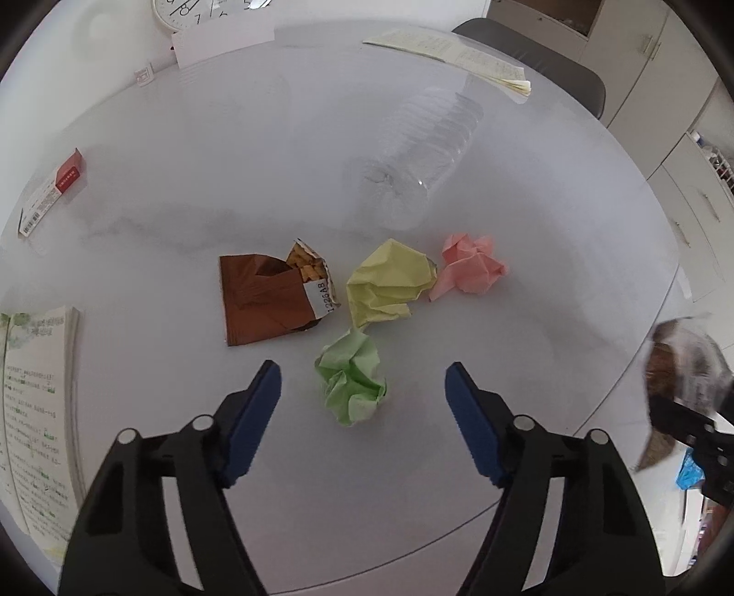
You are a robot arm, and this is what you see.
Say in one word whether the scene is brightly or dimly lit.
Brightly
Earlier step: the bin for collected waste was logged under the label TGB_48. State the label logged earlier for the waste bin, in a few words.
TGB_48
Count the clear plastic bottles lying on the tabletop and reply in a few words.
One bottle
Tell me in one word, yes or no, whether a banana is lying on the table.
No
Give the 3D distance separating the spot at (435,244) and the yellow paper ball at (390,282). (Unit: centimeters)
approx. 5.7 cm
